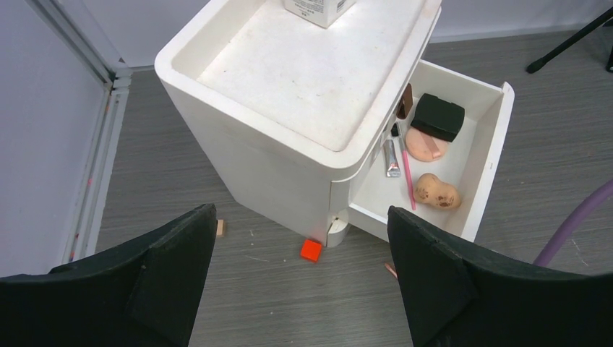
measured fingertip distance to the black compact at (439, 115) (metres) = 0.353
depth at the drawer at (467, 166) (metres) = 0.417
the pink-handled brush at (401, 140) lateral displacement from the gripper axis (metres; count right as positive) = +0.137
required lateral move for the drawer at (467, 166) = right
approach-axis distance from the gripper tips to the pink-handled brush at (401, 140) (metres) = 0.239
